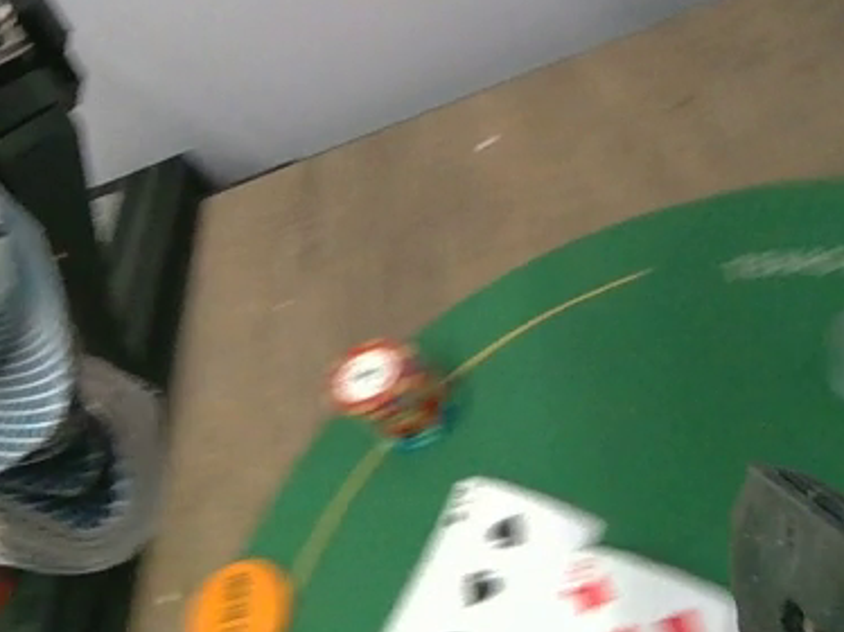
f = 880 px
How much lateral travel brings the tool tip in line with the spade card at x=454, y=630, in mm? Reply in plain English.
The lateral move that lines the hand up with the spade card at x=454, y=630 is 52 mm to the right.

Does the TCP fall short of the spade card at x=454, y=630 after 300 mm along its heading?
No

